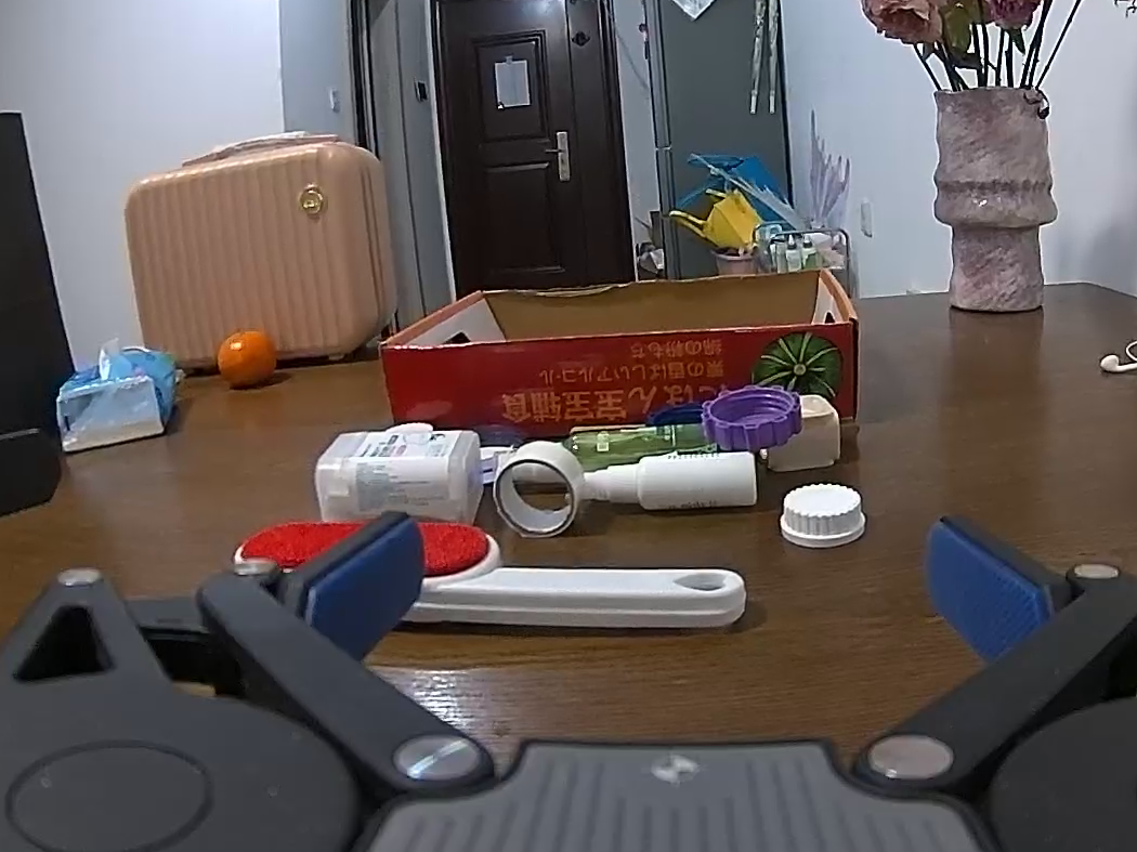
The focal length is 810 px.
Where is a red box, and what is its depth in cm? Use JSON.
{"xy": [623, 364], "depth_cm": 53.7}
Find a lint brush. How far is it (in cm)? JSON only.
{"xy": [569, 580], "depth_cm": 32.4}
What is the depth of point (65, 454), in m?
0.562
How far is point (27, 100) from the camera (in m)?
2.668
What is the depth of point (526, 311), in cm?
77.2
